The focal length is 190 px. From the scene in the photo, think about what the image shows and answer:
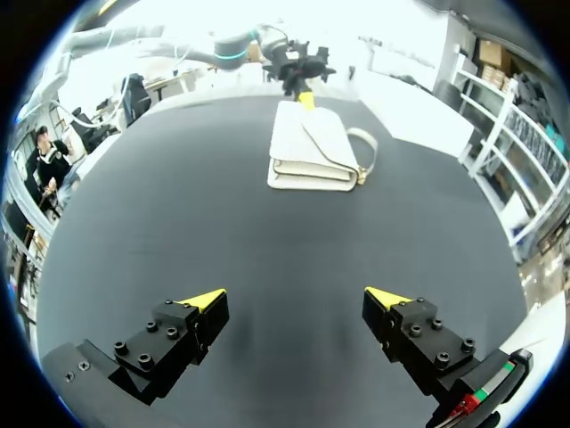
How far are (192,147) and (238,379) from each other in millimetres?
426

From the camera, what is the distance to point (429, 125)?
0.396m

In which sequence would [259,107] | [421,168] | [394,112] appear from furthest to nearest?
[259,107] > [394,112] > [421,168]

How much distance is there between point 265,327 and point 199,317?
0.377ft

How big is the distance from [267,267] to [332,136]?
22.4 centimetres

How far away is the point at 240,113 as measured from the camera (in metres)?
0.467

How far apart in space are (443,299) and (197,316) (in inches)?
11.44

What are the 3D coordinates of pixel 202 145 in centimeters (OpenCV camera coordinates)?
(-20.2, -16.7, 35.8)

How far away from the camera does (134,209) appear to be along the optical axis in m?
0.245

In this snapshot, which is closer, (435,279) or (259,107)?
(435,279)

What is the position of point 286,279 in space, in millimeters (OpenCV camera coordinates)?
(-9, 64, 205)

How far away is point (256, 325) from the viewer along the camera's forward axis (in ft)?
0.562

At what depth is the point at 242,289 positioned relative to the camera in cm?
19.3

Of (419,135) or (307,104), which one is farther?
(419,135)

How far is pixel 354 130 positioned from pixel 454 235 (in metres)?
0.344

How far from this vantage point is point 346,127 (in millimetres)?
445

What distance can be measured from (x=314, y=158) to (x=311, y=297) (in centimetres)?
17.9

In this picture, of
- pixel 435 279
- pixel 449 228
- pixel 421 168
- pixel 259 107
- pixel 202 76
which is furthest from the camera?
pixel 202 76

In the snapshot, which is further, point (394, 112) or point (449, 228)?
point (394, 112)

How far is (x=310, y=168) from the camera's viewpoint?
0.854 ft

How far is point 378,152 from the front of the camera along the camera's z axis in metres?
0.383

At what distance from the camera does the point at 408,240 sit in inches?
9.66

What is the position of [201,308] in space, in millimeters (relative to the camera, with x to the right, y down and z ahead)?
(-48, 45, 82)
